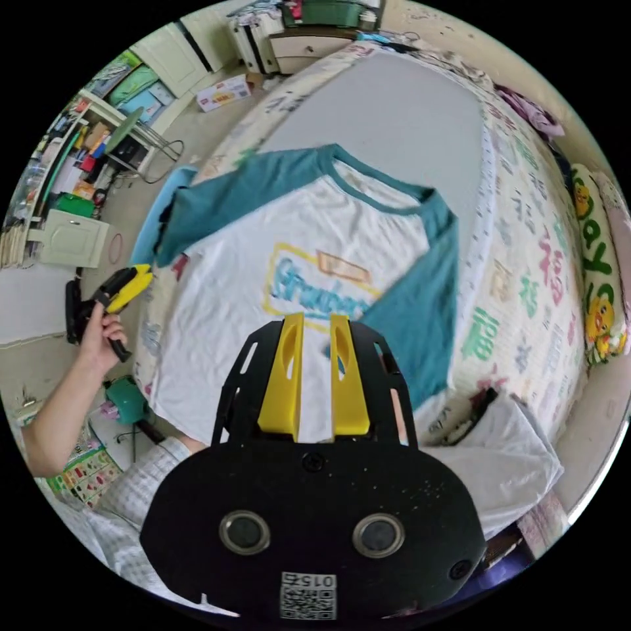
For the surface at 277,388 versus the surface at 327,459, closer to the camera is the surface at 327,459.
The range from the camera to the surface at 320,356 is 33 cm.
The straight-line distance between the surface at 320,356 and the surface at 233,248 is 26 cm.
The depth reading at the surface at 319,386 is 33 cm.
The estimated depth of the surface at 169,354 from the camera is 35 cm.
